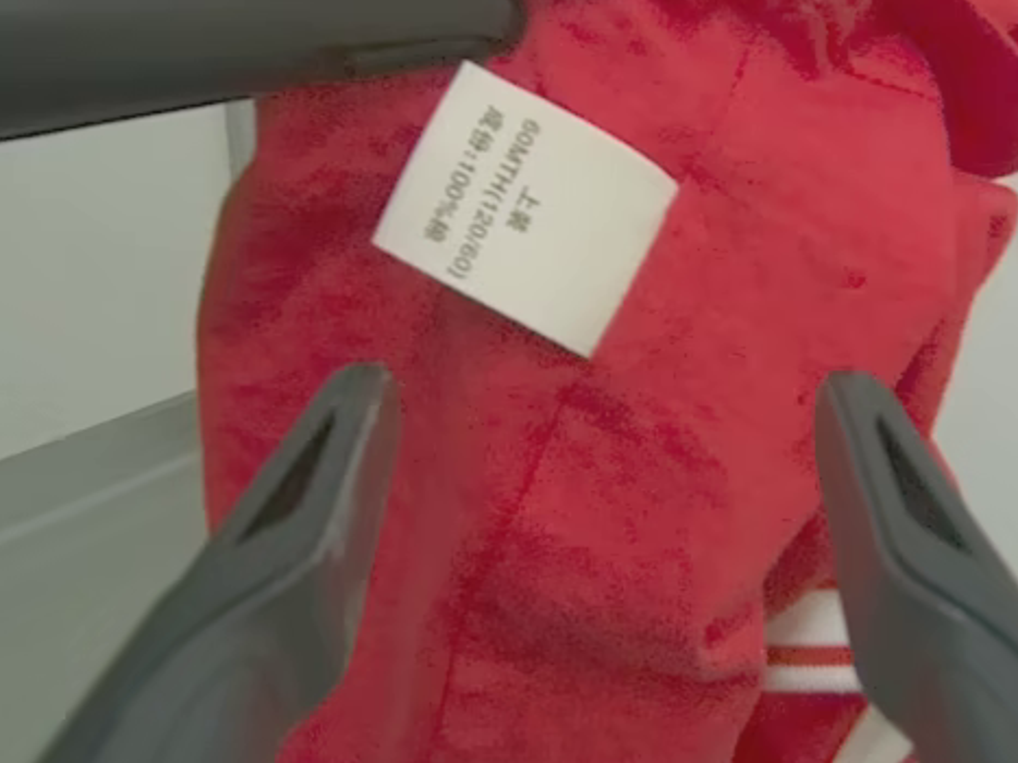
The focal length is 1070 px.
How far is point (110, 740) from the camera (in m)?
0.067
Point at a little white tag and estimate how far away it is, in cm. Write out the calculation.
Pixel: (530, 201)
Endpoints: (414, 148), (639, 267)
Size in pixels = sqrt((639 - 414)**2 + (267 - 148)**2) = 255 px
Actual size ~ 3.1 cm
Depth = focal length * actual size / size in pixels = 1070 * 3.1 / 255 = 13.0 cm
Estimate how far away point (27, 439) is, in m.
0.807
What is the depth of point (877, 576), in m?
0.086
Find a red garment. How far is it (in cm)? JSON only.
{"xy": [589, 731], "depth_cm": 13.7}
